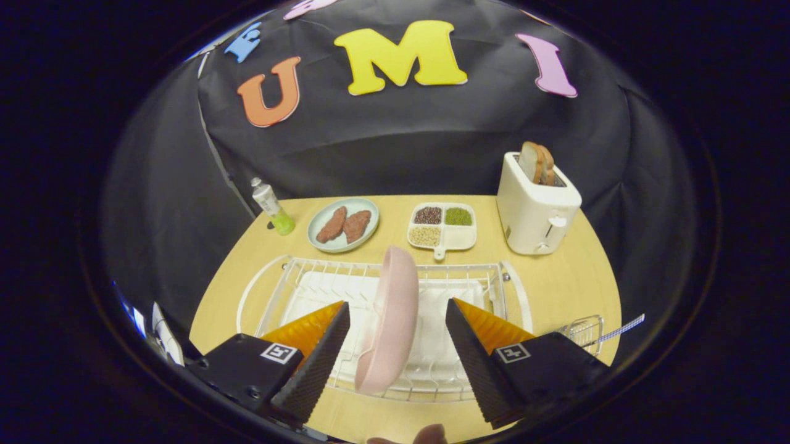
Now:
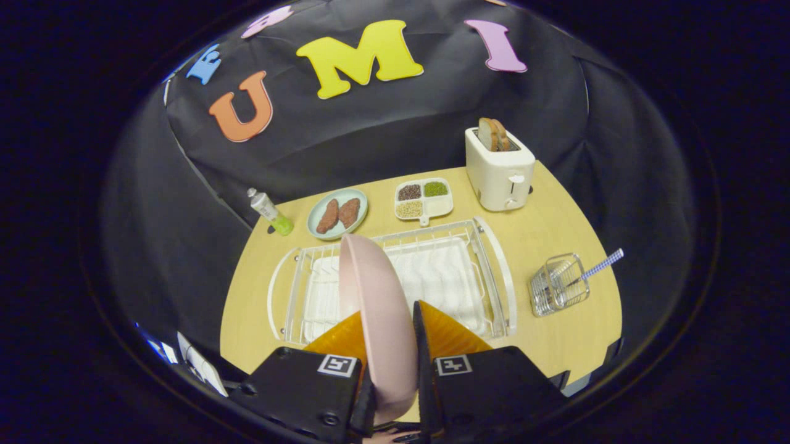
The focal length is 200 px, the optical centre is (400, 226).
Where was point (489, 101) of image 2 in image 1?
[532, 125]
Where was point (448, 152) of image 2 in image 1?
[479, 175]
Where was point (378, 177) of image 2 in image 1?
[396, 192]
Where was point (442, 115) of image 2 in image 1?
[479, 133]
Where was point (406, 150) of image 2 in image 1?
[434, 166]
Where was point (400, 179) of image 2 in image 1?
[420, 198]
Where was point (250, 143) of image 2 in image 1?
[270, 130]
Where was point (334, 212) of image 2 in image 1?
[340, 221]
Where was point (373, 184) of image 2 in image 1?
[389, 198]
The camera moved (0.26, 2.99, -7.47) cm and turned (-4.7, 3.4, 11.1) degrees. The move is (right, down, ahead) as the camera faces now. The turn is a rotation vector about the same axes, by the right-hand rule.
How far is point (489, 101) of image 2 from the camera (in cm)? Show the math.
Same point in image 1: (532, 125)
Lens distortion: too large to triangulate
Depth: about 47.5 cm
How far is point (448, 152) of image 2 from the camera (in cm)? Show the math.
Same point in image 1: (479, 175)
Lens distortion: too large to triangulate
Depth: about 64.6 cm
